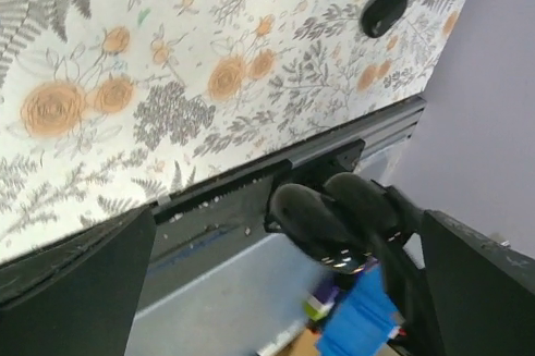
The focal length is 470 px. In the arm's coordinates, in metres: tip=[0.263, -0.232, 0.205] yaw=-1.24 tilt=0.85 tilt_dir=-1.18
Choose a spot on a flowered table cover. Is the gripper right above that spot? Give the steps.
Flowered table cover: pixel (178, 56)
Spot straight below the gripper: (1, 12)
Gap right in the image ~ 0.097 m
Gap up in the image ~ -0.077 m
Image right, in the arm's axes = (cos(yaw), sin(yaw)) = (cos(-1.24), sin(-1.24)) = (0.325, -0.946)
Image up, in the arm's axes = (-sin(yaw), cos(yaw)) = (0.946, 0.325)
Move = gap right * image right + gap up * image up = 0.097 * (0.325, -0.946) + (-0.077) * (0.946, 0.325) = (-0.041, -0.117) m
Goal = tip + move = (0.263, -0.232) + (-0.041, -0.117) = (0.222, -0.349) m
Distance to move = sqrt((-0.041)**2 + (-0.117)**2) = 0.124 m
Lined up (within 0.02 m)? 0.124 >= 0.02, so no
